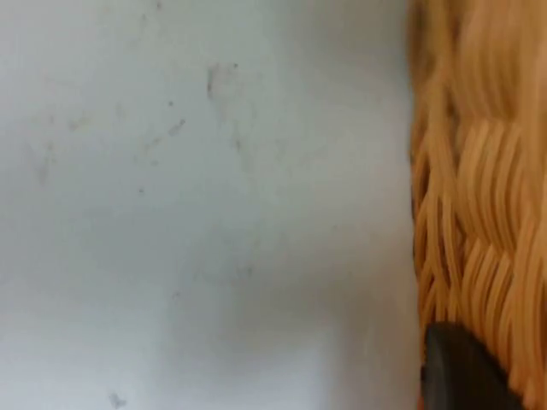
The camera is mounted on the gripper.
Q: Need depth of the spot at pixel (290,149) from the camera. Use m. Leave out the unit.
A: 0.117
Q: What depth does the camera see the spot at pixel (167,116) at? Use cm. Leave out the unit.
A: 10.9
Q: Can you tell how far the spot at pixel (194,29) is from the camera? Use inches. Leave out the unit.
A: 4.2
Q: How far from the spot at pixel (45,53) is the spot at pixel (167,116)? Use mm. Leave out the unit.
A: 25
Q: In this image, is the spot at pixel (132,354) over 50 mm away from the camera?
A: yes
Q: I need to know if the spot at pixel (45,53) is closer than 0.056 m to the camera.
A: no
